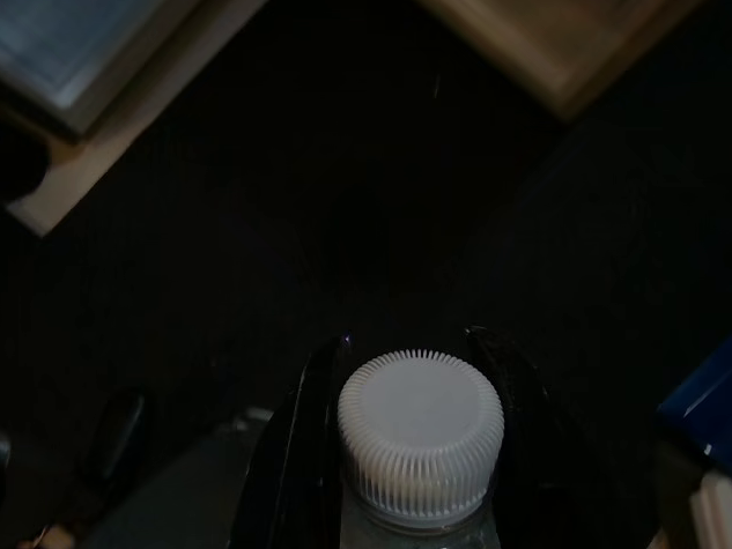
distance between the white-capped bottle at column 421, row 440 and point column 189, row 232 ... 665 millimeters
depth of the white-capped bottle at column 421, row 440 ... 69 millimeters
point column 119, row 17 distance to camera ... 598 millimeters
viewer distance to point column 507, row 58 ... 598 millimeters
